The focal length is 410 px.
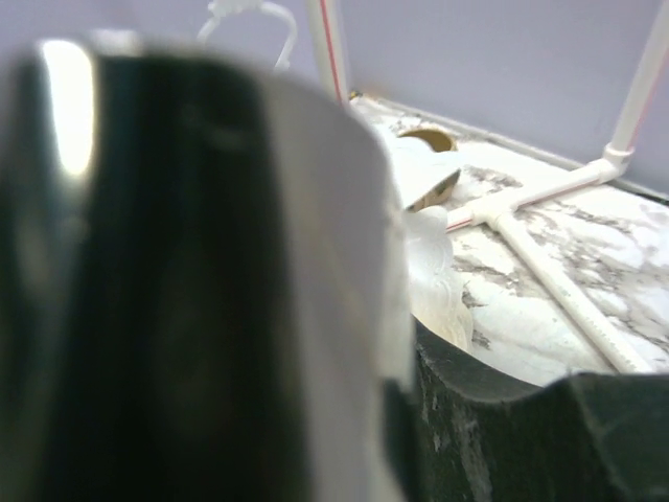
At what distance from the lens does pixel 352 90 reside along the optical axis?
0.93 m

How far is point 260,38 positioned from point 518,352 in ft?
2.17

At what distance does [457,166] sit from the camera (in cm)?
22.2

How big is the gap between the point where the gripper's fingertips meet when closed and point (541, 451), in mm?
110

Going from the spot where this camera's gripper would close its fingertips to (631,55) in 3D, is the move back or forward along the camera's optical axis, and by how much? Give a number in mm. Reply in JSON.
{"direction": "forward", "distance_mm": 344}

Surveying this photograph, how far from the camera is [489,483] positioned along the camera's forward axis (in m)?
0.06

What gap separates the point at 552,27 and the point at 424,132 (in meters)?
0.21

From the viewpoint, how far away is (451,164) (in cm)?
22.7

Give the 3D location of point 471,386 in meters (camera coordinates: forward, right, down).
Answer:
(0.072, 0.024, 0.023)

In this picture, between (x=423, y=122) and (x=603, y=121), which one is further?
(x=423, y=122)

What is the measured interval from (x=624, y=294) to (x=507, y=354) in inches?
6.18

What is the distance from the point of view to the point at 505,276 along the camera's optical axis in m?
0.50

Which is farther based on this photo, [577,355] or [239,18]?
[239,18]

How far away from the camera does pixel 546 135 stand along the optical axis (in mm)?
639

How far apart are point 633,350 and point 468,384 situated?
1.342 feet

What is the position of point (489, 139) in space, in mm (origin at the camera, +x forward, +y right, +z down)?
(700, 261, -196)

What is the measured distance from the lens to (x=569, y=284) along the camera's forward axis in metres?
0.44

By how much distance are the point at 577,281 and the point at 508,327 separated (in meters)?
0.11

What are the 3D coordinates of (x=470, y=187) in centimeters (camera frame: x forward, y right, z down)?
(61.8, 20.1, -10.0)

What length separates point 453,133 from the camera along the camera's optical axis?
72.9 cm

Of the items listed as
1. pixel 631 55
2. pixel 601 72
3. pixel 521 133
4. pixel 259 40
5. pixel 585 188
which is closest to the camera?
pixel 631 55

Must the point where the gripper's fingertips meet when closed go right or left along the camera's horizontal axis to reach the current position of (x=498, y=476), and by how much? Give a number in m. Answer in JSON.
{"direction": "right", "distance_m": 0.027}

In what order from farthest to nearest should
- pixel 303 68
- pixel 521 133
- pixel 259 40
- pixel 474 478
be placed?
pixel 303 68 → pixel 259 40 → pixel 521 133 → pixel 474 478

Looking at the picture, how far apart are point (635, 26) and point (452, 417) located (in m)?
0.60

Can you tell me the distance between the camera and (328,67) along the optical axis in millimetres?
349

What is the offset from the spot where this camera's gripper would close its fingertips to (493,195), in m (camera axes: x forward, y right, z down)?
(0.403, 0.217, -0.099)

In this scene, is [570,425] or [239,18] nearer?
[570,425]
